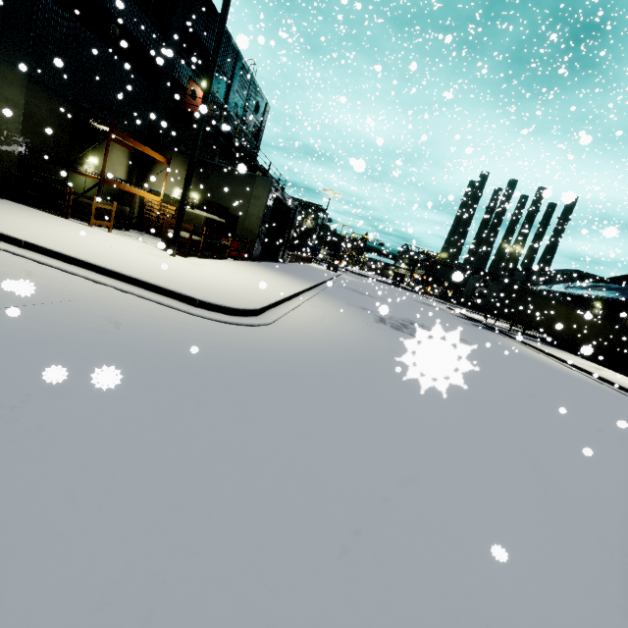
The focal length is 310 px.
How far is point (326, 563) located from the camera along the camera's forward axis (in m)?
2.07

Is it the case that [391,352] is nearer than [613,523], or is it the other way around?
[613,523]

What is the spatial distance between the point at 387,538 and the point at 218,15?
98.2 ft

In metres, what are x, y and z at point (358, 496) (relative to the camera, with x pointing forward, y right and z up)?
(2.77, 0.39, -1.61)

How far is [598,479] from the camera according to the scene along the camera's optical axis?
4.60m

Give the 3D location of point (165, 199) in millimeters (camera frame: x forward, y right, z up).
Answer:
(19656, -9306, 7156)

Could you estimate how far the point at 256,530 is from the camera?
7.07ft

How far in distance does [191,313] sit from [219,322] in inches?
22.0

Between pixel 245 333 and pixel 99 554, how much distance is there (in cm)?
465

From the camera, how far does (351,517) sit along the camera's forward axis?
251 cm

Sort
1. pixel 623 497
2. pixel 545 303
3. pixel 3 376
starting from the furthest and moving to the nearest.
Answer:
pixel 545 303 > pixel 623 497 > pixel 3 376

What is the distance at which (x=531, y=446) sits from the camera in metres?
5.02

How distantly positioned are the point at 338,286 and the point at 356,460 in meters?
21.5

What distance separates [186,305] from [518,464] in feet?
20.8

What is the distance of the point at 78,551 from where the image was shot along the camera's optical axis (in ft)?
5.61

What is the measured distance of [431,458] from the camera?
12.3 feet

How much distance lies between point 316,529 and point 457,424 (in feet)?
11.5

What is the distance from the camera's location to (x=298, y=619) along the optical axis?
67.4 inches

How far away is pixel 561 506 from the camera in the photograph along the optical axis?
3584 millimetres

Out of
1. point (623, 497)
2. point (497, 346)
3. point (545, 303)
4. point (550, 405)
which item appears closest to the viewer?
point (623, 497)

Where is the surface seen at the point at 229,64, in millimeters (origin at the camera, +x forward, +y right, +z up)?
(24578, -6644, 19547)

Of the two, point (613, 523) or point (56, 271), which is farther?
point (56, 271)

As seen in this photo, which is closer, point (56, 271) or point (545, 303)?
point (56, 271)
